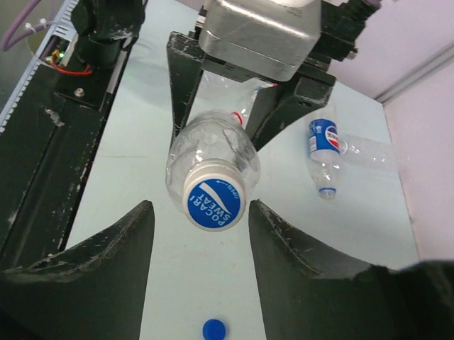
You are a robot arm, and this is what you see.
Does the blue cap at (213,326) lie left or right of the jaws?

Right.

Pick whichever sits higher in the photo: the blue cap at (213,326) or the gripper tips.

The gripper tips.

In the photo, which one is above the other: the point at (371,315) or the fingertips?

The fingertips.

